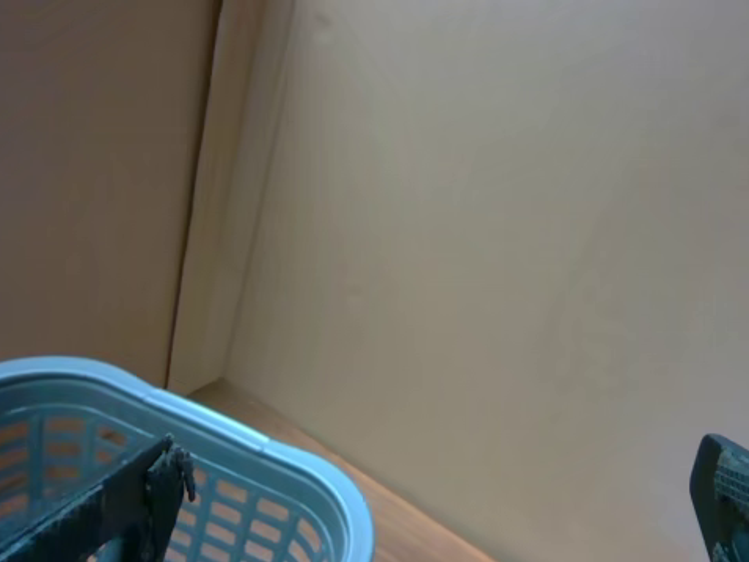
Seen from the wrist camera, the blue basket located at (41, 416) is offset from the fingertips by 11.7in to the left.
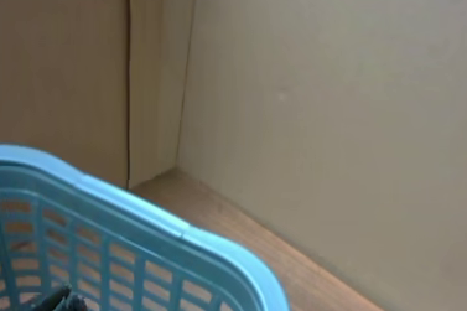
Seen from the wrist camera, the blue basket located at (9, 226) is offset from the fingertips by 9.5in to the left.
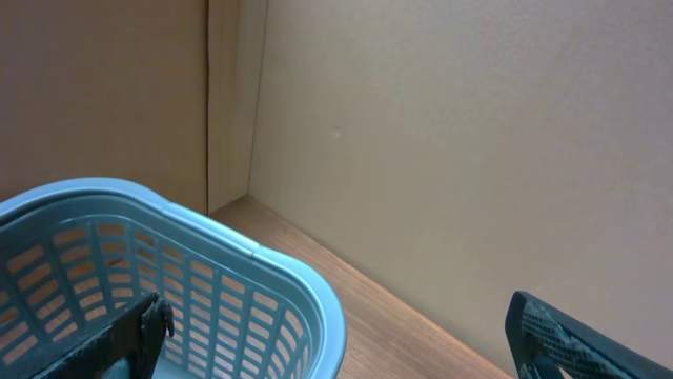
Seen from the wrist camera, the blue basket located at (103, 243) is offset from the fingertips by 9.7in to the left.
